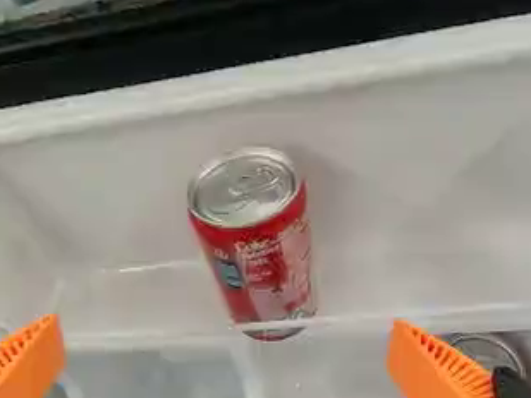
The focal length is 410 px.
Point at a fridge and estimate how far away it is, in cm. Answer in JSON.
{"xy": [511, 102], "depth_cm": 19.1}
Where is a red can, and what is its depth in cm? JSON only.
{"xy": [246, 199], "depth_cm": 18.5}
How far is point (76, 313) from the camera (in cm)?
28.4
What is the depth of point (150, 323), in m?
0.27
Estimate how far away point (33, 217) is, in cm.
26.9
